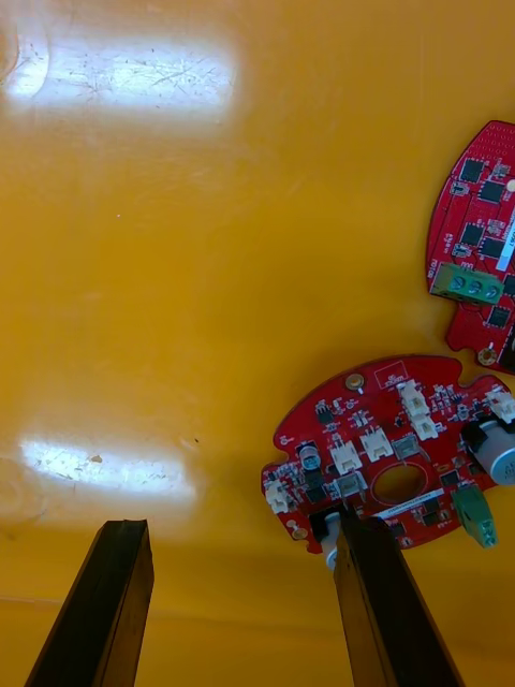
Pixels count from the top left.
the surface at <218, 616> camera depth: 18.0 cm
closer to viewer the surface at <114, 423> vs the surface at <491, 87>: The surface at <491, 87>
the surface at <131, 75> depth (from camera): 12.2 cm
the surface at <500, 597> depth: 17.6 cm
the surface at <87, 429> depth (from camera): 15.4 cm
